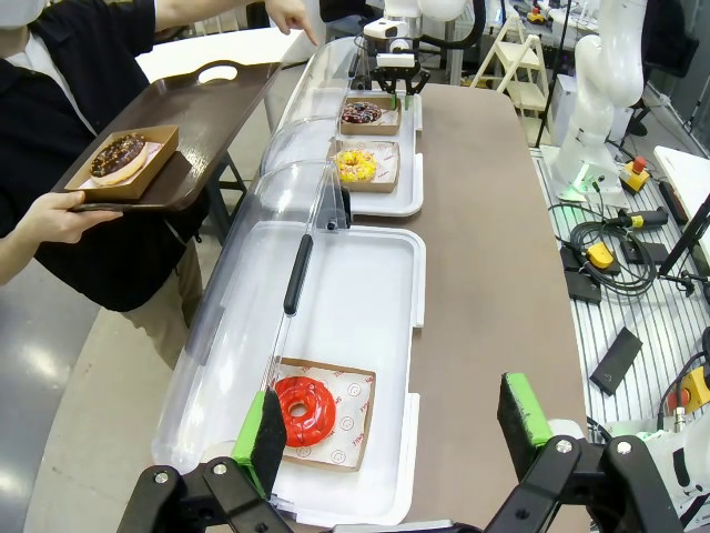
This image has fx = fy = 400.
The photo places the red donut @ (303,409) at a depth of 48 cm.
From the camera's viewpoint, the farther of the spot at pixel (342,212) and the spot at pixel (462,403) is the spot at pixel (342,212).
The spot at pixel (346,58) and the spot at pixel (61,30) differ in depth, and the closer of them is the spot at pixel (61,30).
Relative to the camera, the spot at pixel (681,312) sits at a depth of 71 cm.
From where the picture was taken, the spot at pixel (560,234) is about 87 cm away.
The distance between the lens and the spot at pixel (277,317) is 39 cm.
